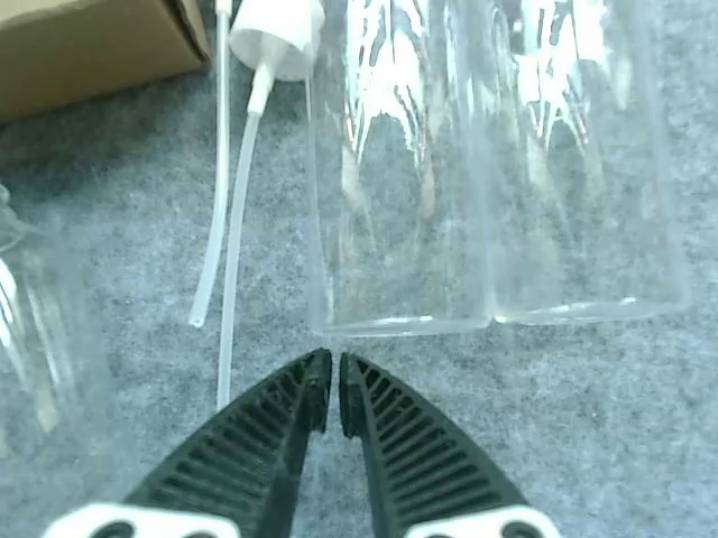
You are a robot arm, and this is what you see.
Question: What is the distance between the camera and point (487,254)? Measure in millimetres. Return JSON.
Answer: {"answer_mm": 140}

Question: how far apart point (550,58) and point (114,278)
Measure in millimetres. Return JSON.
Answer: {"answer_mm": 139}

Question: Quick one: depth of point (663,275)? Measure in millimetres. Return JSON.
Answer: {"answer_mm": 139}

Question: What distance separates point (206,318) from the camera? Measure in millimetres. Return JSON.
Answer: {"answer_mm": 139}

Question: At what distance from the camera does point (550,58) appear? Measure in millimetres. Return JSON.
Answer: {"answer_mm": 148}

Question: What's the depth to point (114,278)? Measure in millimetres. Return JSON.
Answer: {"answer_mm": 141}

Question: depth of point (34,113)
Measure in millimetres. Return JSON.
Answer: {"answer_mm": 148}

